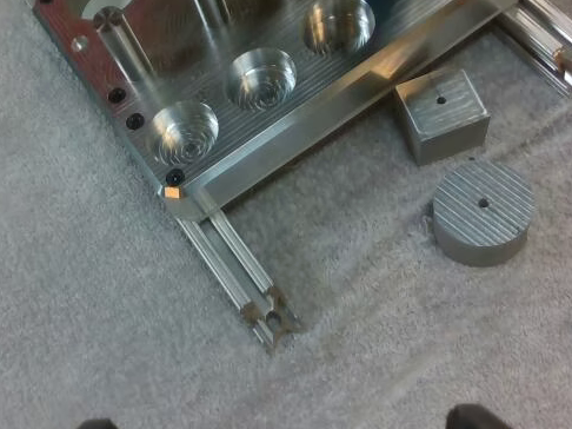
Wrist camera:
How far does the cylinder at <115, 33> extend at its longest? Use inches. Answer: 1.8
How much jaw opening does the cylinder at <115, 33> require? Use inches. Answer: 0.6
